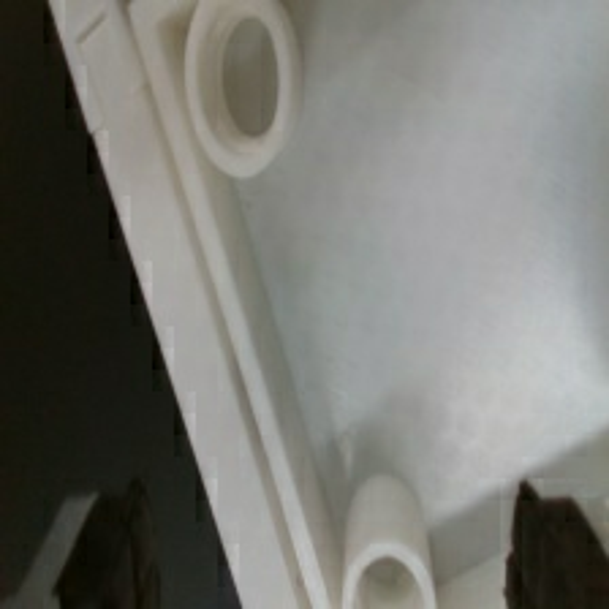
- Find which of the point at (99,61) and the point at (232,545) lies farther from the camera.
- The point at (232,545) is more distant.
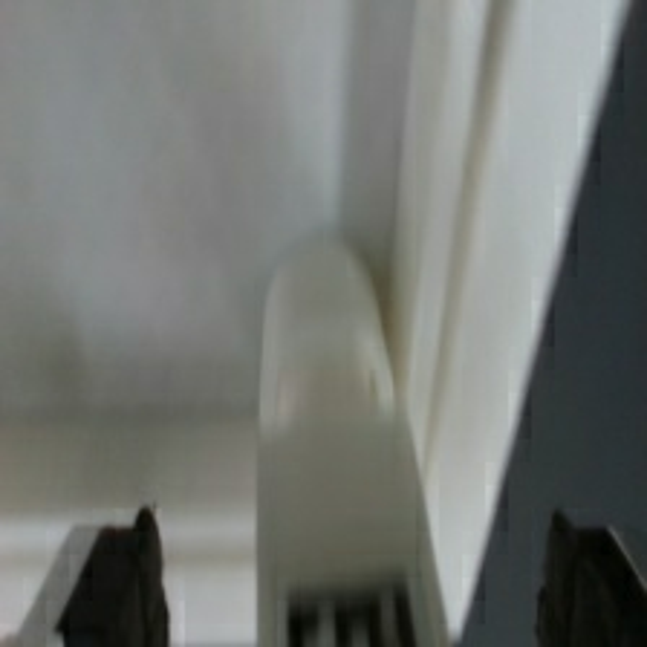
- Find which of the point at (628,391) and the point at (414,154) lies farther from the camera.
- The point at (628,391) is more distant.
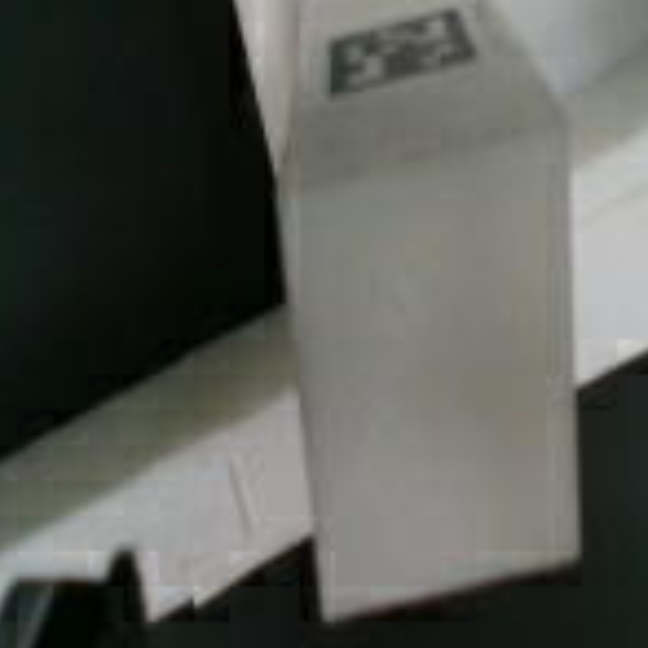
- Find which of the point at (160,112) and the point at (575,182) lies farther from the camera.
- The point at (160,112) is more distant.
